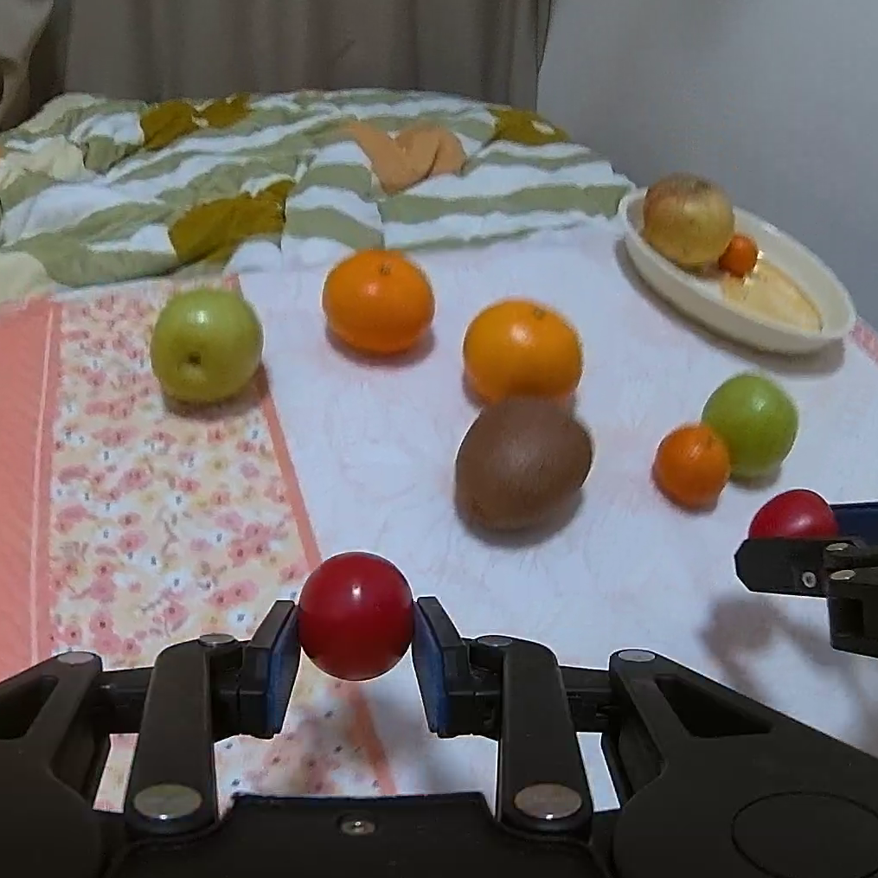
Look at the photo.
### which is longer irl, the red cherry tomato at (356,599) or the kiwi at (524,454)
kiwi

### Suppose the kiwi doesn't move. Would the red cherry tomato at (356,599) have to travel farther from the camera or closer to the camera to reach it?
farther

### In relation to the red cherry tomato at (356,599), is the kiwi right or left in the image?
right

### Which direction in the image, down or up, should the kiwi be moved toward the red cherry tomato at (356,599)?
down

